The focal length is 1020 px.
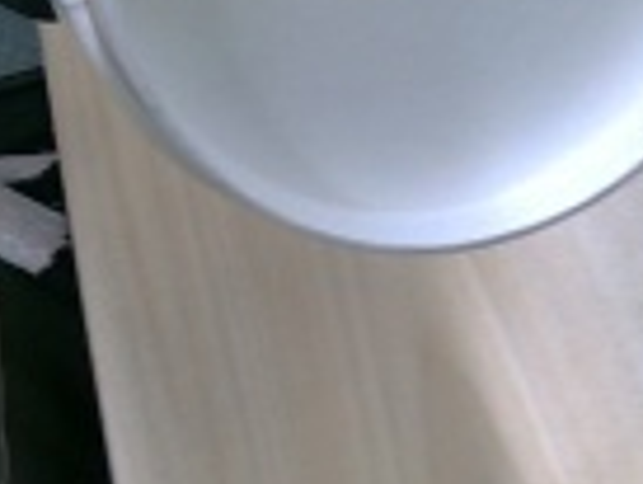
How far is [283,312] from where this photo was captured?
0.223 metres

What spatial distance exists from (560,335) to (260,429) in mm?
64

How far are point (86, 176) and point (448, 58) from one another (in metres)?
0.177

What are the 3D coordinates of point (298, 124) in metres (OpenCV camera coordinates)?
(-0.002, -0.010, 0.085)

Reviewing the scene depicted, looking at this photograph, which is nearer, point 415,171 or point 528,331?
point 415,171

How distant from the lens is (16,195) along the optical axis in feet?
1.191

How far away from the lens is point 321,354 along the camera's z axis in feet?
0.712

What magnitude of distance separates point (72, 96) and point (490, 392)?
13.1 cm

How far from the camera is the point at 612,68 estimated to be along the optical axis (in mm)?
90

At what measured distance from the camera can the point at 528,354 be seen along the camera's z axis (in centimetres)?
20.8

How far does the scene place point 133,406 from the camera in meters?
0.220

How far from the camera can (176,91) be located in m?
0.079

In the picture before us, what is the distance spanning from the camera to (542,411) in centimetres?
20.2

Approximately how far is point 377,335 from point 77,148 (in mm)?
93

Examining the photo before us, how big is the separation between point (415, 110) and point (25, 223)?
28.7 cm

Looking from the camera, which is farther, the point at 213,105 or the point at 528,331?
the point at 528,331

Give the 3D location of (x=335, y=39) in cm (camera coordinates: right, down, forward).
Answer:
(0.1, -1.6, 8.3)

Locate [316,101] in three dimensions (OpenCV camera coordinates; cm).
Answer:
(0.0, -1.2, 8.4)

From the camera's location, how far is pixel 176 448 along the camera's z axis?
215 millimetres
